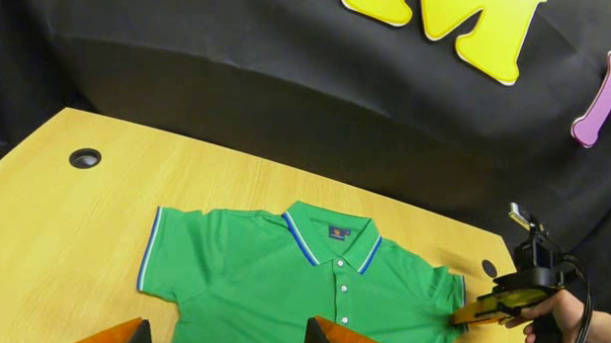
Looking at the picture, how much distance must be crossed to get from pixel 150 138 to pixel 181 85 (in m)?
0.124

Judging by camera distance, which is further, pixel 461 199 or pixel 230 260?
pixel 461 199

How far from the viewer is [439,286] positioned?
0.467m

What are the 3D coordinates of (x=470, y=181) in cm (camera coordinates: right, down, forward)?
(36.6, 1.4, 63.2)

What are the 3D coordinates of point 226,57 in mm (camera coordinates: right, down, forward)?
(-112, -201, 449)

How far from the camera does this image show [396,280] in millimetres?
456

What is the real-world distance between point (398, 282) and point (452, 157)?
0.991 ft

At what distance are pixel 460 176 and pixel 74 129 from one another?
0.759 m

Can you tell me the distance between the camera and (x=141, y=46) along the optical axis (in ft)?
1.371

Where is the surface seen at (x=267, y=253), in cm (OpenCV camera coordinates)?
(-4.8, 12.1, 39.7)

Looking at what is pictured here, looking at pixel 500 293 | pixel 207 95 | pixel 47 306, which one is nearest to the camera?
pixel 47 306

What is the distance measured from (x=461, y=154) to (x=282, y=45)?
0.407m

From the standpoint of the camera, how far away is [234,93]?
496 millimetres

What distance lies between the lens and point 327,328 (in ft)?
0.428

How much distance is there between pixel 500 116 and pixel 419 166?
21.0cm

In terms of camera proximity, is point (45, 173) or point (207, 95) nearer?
point (45, 173)

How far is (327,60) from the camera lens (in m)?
0.462

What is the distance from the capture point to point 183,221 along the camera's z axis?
1.249ft

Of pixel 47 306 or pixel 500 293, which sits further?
pixel 500 293

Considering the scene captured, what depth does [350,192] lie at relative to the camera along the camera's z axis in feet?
1.993

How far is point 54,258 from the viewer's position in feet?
0.837

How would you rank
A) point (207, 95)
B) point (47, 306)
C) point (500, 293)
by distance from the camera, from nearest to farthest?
point (47, 306) < point (500, 293) < point (207, 95)

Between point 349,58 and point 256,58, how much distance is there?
14.1 cm
